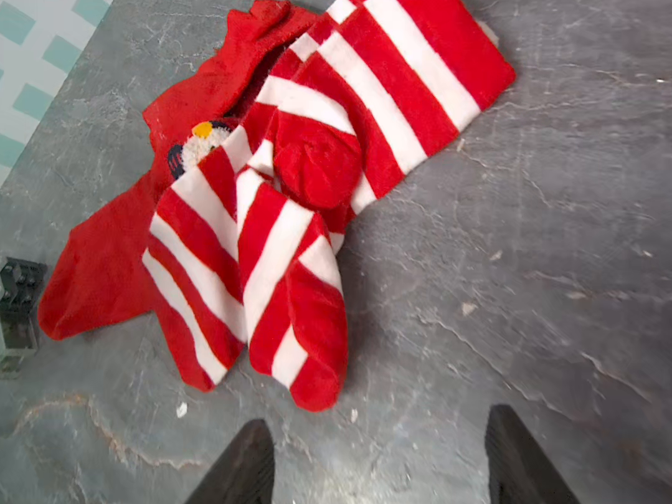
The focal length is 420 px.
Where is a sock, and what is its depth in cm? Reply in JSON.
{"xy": [102, 291], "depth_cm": 28.6}
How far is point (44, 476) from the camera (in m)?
0.26
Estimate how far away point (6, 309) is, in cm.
31.2
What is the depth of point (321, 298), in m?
0.18
